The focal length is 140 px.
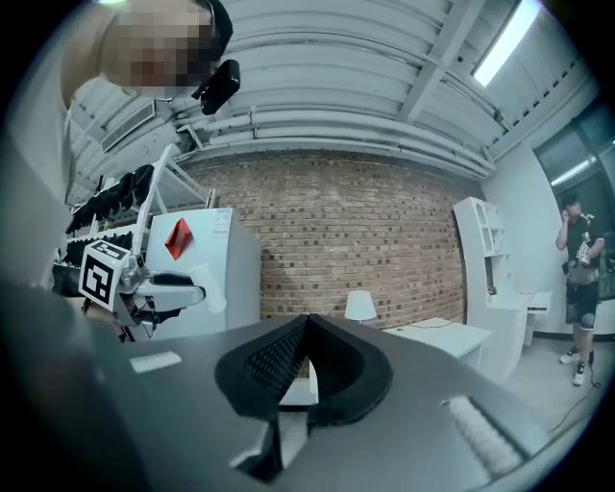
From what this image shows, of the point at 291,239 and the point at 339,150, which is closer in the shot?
the point at 291,239

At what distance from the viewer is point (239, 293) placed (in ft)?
2.142

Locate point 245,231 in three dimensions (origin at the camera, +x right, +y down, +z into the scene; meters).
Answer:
(-0.349, -0.070, 0.742)

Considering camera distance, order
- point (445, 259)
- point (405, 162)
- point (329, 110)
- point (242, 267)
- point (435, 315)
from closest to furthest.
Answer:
point (242, 267), point (329, 110), point (435, 315), point (445, 259), point (405, 162)

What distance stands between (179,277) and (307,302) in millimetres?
986

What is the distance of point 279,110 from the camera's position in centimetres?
95.6

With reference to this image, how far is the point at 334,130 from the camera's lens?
1.125 metres

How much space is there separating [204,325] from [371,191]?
155.8cm

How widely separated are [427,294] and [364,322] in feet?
2.215

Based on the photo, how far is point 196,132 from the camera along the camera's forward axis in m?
1.055

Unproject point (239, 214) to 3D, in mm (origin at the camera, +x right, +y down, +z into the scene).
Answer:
(-634, -264, 1217)

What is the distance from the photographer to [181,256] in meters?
0.516

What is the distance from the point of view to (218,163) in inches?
53.05

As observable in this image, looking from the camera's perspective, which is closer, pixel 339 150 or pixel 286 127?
pixel 286 127

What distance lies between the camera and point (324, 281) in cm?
111.8

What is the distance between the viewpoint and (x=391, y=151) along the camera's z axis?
1.384 metres

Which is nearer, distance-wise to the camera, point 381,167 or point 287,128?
point 287,128

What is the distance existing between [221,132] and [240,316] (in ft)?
5.464

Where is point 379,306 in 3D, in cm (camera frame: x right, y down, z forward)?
(56.9, 51.4, 108.2)

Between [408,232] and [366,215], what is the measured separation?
453mm

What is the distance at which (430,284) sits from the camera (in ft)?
3.679

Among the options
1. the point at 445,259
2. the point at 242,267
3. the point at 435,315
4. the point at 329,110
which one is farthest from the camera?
the point at 445,259

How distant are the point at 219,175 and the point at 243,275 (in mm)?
1239
